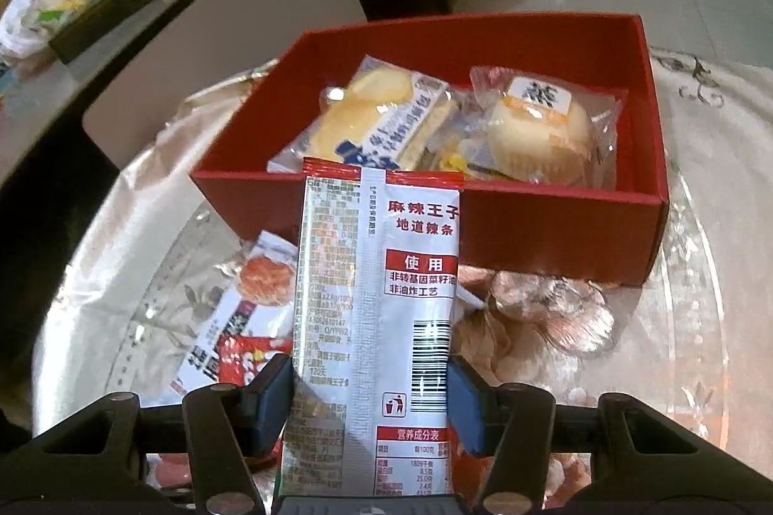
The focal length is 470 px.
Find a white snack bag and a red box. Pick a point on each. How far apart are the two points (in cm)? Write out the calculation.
White snack bag: pixel (367, 429), depth ~ 13.2 cm
Red box: pixel (514, 225), depth ~ 22.6 cm
Difference across the image ~ 9.8 cm
Depth difference = 22.6 - 13.2 = 9.4 cm
Distance = sqrt(difference across the image**2 + depth difference**2) = sqrt(9.8**2 + 9.4**2) = 13.6 cm
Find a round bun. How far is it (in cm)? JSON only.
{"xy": [552, 149], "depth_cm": 22.3}
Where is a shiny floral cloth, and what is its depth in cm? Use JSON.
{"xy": [744, 336], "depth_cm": 19.0}
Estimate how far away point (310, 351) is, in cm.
13.8
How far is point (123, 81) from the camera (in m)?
0.431
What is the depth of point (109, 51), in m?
0.430
